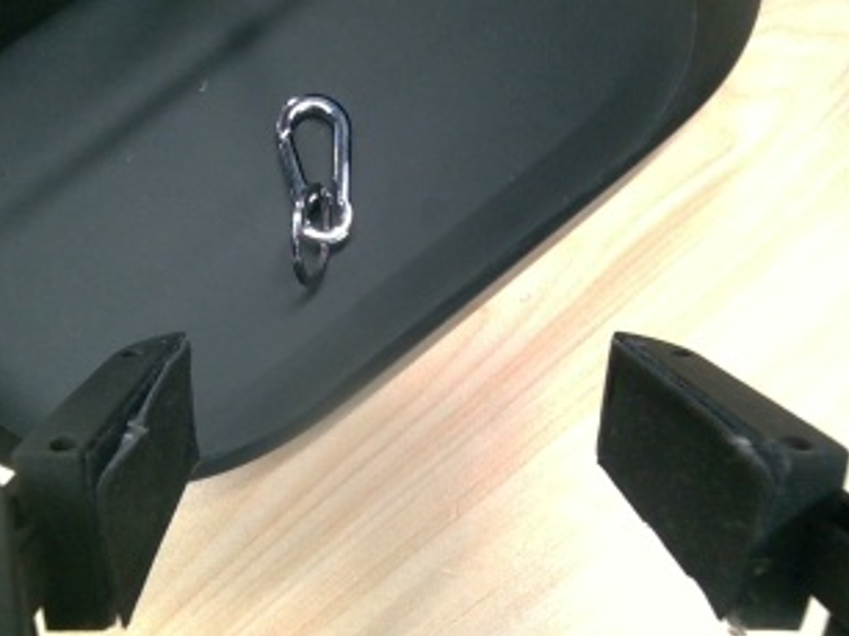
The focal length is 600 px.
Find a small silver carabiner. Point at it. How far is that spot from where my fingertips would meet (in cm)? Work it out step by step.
Where the fingertips would meet: pixel (391, 372), depth ≈ 11.4 cm
Small silver carabiner: pixel (322, 203), depth ≈ 19.2 cm
Ahead = object depth − fingertip depth = 19.2 − 11.4 = 7.8 cm
Right of the fingertips ≈ -1.5 cm
Down from the fingertips ≈ -4.9 cm
Straight-line distance = √(ahead² + right² + down²) = √(7.8² + (-1.5)² + (-4.9)²) = 9.3 cm
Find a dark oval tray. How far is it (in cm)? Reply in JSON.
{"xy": [53, 206], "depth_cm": 18.2}
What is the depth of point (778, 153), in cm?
21.7
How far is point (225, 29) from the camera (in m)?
0.19
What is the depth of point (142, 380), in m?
0.08
